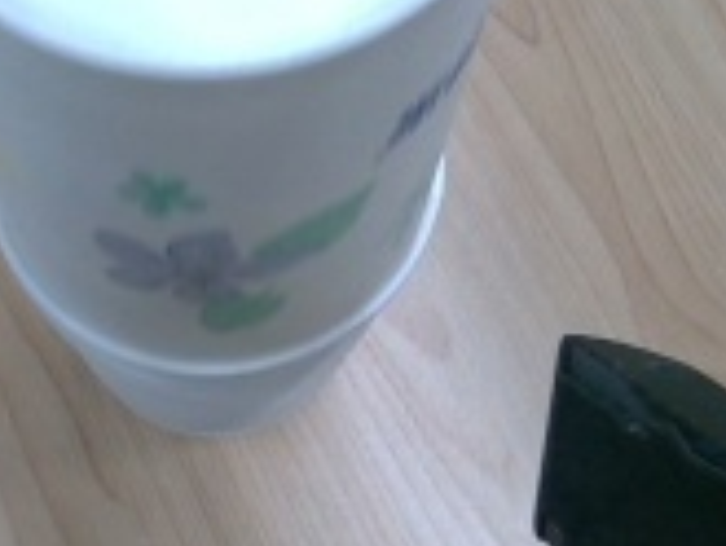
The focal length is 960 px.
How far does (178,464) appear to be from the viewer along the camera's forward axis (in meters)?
0.24

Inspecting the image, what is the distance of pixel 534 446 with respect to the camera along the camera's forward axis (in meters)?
0.26

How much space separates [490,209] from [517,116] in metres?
0.03

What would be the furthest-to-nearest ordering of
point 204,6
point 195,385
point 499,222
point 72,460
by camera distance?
point 499,222 → point 72,460 → point 195,385 → point 204,6

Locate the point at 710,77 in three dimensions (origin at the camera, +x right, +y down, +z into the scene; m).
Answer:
(0.091, -0.052, 0.290)

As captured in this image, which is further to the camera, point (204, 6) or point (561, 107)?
point (561, 107)

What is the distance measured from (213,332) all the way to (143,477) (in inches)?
4.79

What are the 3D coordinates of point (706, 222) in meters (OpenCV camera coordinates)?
(0.088, -0.013, 0.279)

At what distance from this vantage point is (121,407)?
24.5 cm

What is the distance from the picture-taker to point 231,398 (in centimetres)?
18.1

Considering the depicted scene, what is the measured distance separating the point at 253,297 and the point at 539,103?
17.5 centimetres

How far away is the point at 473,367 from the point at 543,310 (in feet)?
0.08

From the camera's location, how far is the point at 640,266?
0.898 ft

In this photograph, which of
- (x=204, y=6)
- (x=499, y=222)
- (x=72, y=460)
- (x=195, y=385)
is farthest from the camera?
(x=499, y=222)

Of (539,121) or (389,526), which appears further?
(539,121)

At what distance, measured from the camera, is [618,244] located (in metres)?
0.27

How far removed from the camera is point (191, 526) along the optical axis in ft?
0.79

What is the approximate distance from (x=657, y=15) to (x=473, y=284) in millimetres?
93

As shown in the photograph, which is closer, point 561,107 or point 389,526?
point 389,526

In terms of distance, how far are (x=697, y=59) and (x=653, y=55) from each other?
1.2 centimetres

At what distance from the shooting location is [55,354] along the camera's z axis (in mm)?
246

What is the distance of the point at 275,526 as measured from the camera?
9.56 inches

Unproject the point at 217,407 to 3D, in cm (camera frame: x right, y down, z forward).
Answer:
(-2.9, 2.7, 18.9)
